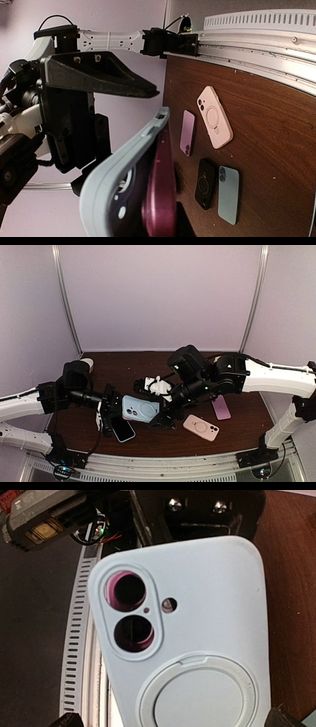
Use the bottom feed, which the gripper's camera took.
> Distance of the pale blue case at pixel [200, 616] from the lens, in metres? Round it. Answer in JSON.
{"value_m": 0.09}
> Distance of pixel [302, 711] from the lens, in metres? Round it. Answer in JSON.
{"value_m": 0.28}
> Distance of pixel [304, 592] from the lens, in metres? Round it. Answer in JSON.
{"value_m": 0.37}
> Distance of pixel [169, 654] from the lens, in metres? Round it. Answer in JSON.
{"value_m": 0.09}
